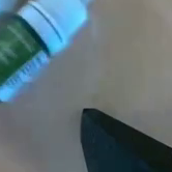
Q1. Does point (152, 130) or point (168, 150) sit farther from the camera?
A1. Point (152, 130).

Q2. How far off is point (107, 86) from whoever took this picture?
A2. 0.12 metres.

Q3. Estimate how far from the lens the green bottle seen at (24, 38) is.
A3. 0.10 metres.

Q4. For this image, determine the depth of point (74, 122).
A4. 0.11 metres.

